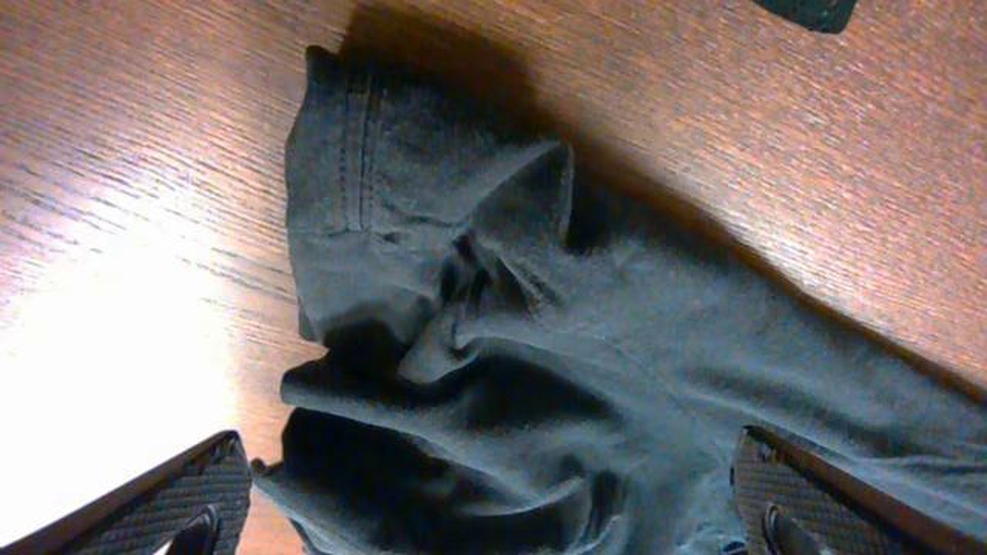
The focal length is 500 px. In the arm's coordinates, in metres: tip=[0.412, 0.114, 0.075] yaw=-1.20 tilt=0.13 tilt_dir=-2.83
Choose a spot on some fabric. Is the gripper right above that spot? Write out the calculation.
Fabric: pixel (563, 346)
Where the gripper would land: (495, 258)
Error right in the picture ≈ 0.026 m
Error up in the picture ≈ -0.041 m
Picture right, in the arm's axes = (cos(yaw), sin(yaw)) = (cos(-1.20), sin(-1.20)) = (0.362, -0.932)
Picture up, in the arm's axes = (-sin(yaw), cos(yaw)) = (0.932, 0.362)
Move = error right × picture right + error up × picture up = 0.026 × (0.362, -0.932) + (-0.041) × (0.932, 0.362) = (-0.029, -0.039) m
Goal = tip + move = (0.412, 0.114) + (-0.029, -0.039) = (0.383, 0.075) m
Distance to move = √((-0.029)² + (-0.039)²) = 0.049 m
Lined up (within 0.02 m)? 0.049 ≥ 0.02, so no
